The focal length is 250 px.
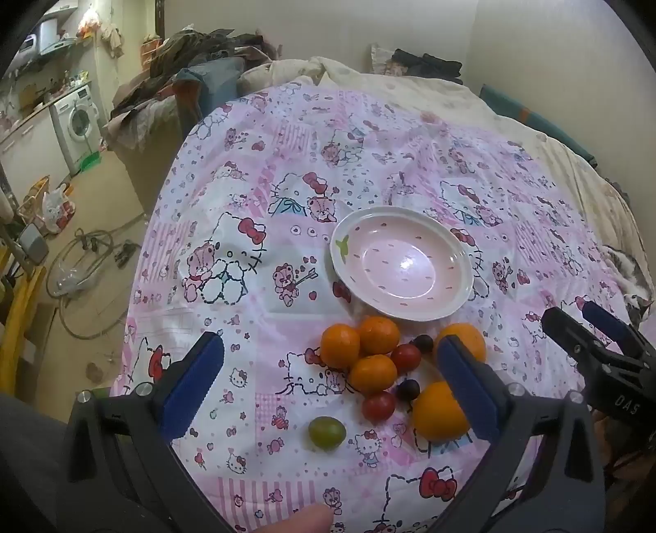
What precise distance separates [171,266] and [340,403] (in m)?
0.268

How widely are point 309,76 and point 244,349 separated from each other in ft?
3.279

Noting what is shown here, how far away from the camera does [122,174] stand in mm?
1192

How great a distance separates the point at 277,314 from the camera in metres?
0.263

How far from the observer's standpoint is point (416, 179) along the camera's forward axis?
0.480 metres

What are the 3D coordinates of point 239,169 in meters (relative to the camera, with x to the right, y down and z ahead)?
(-0.160, -0.168, 0.408)

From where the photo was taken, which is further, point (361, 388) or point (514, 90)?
point (514, 90)

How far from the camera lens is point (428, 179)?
1.603 ft

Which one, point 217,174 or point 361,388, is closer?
point 361,388

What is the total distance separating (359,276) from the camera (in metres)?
0.316

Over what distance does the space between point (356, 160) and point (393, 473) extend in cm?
50.8

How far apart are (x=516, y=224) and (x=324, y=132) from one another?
0.471m

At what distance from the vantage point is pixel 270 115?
521mm

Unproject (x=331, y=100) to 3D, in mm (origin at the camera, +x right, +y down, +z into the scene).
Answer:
(6, -477, 632)

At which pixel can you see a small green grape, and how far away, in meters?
(326, 433), 0.174 meters

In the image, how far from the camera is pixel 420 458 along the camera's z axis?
17.0 cm

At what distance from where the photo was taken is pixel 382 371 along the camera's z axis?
212mm

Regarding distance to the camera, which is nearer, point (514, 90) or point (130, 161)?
point (130, 161)
